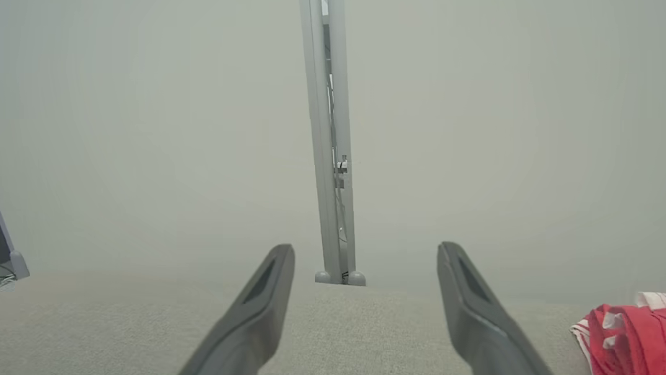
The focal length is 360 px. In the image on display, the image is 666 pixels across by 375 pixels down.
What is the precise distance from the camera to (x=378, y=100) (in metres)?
0.680

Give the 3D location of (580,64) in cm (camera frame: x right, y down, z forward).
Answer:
(39.9, -20.0, 55.9)

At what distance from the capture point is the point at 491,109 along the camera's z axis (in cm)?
61.7

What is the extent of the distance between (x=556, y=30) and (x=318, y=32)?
0.404 metres

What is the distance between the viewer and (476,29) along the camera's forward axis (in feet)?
1.967

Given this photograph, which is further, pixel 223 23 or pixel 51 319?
pixel 223 23

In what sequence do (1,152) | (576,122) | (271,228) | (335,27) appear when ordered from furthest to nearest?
(1,152) > (271,228) > (335,27) > (576,122)

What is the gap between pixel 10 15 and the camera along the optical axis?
85.7 centimetres

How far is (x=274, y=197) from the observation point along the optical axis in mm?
780

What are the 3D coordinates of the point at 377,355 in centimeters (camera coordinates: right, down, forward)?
(4.2, 16.0, 32.4)

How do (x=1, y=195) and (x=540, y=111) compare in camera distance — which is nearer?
(x=540, y=111)

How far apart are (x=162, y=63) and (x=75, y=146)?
32.8 cm

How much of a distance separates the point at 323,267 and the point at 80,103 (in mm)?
665

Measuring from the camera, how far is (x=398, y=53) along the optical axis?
0.650 m

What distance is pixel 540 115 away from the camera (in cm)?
59.3

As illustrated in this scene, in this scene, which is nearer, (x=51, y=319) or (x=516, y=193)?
(x=51, y=319)

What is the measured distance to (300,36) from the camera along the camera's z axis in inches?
27.25

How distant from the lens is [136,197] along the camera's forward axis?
88.3cm

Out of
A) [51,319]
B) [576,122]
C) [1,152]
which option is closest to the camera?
[51,319]

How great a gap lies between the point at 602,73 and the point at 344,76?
43.4 cm

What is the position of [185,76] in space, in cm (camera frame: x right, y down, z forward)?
(-29.9, -22.3, 77.3)

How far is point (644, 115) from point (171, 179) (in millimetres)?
925

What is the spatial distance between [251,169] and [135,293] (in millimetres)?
351
